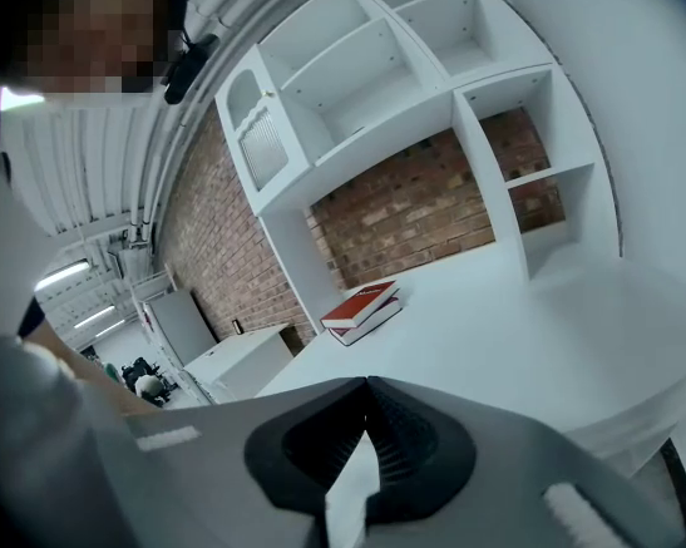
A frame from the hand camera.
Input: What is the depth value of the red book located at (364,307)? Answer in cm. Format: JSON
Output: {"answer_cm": 52.3}
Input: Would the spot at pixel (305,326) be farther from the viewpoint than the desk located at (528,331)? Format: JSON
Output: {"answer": true}
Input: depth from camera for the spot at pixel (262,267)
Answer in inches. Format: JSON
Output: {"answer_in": 47.4}
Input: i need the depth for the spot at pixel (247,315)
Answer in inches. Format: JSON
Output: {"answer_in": 59.5}
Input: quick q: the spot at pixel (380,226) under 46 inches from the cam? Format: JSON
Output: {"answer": true}
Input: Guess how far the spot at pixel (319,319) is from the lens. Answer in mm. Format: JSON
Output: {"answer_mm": 723}
